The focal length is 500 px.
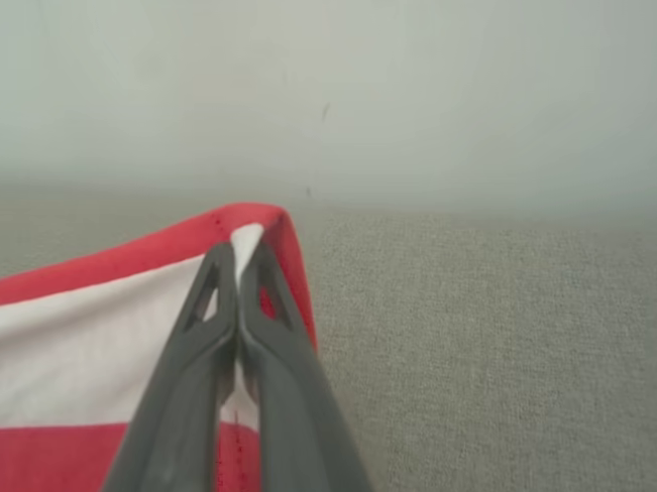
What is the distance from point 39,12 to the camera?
1.502ft

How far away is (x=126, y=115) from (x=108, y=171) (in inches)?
3.55

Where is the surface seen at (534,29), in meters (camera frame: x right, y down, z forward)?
(0.147, -0.156, 0.375)

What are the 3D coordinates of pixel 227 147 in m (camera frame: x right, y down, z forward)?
(-0.104, -0.103, 0.504)

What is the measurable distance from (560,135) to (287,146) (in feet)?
0.763

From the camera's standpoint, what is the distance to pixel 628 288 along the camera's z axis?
0.274 metres

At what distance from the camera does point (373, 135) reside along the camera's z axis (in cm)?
45.6

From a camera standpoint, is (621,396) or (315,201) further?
(315,201)

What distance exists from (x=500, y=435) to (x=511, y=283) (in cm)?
9.5

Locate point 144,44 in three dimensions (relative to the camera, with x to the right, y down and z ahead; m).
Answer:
(-0.175, -0.194, 0.453)

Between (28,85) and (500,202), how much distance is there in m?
0.512

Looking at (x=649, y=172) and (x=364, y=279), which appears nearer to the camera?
(x=364, y=279)

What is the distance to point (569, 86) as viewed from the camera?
0.394 metres

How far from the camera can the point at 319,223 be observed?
1.143 ft

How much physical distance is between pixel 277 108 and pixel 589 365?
1.093ft

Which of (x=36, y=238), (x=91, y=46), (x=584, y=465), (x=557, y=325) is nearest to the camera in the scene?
(x=584, y=465)

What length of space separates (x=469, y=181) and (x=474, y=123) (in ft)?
0.184

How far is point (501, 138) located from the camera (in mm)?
431

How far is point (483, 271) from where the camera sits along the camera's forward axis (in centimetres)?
29.3

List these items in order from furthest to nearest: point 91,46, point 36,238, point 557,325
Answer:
point 91,46, point 36,238, point 557,325

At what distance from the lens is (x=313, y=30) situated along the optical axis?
0.410 m

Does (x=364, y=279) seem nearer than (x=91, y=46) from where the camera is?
Yes

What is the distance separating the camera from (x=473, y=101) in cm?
41.8
